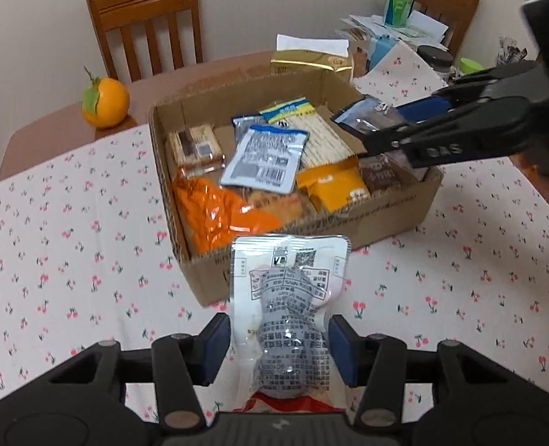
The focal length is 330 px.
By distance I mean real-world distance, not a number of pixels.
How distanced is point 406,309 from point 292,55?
41.7 cm

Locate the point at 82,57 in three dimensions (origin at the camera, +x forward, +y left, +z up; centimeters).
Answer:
(96.5, 70.0, 61.6)

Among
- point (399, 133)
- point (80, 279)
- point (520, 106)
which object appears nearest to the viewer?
point (520, 106)

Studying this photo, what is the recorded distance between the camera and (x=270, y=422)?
59 mm

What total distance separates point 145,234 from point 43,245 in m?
0.139

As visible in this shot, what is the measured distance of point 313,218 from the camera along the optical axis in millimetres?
253

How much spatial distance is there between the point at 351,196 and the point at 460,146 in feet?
0.520

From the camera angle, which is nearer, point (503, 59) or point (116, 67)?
point (503, 59)

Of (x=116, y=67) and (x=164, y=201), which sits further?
(x=116, y=67)

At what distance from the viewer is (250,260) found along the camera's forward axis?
0.166 meters

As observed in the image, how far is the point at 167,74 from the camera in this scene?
0.584 m

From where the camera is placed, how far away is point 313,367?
5.12 inches

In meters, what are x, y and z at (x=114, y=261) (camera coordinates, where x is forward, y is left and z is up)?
(0.319, 0.167, -0.038)

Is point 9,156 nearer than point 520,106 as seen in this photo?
No

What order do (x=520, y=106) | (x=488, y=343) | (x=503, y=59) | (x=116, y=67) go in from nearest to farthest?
(x=520, y=106)
(x=488, y=343)
(x=503, y=59)
(x=116, y=67)

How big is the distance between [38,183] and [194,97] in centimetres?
26.2

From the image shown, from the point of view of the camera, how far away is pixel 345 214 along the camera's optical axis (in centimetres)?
26.2

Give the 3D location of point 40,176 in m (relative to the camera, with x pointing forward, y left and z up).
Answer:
(0.406, 0.350, 0.074)

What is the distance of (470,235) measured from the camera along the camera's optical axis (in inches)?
13.37

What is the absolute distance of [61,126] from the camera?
19.29 inches

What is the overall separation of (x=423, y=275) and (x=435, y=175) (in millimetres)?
100

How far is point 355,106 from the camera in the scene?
10.31 inches

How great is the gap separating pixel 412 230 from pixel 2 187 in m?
0.585
